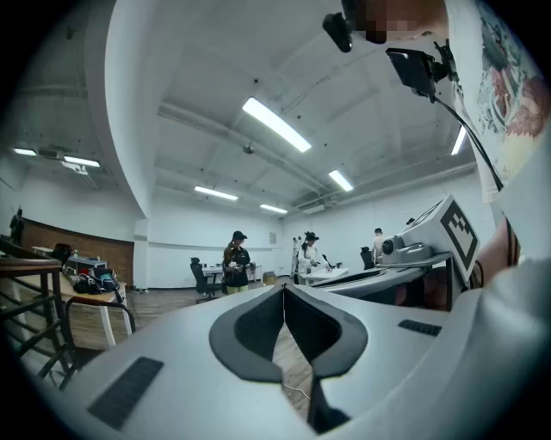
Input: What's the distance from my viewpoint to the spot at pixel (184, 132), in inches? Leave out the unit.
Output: 85.3
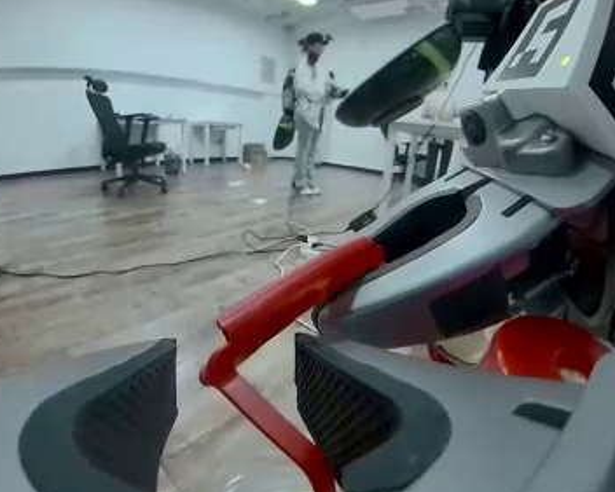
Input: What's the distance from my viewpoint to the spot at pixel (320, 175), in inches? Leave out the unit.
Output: 166.7
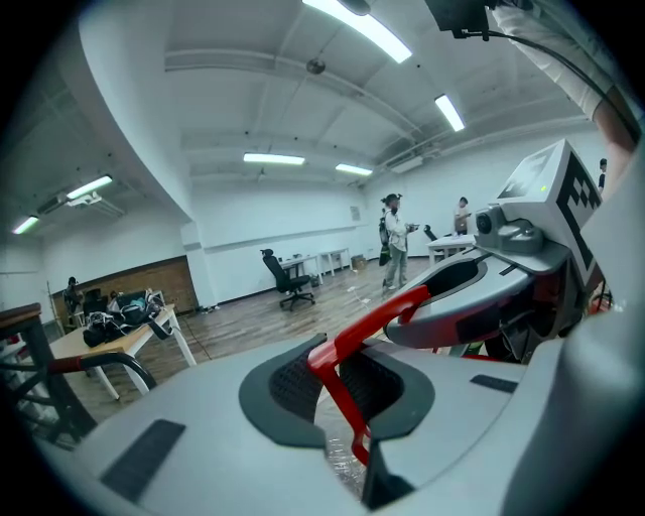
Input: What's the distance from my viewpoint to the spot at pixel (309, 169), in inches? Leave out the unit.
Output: 171.1
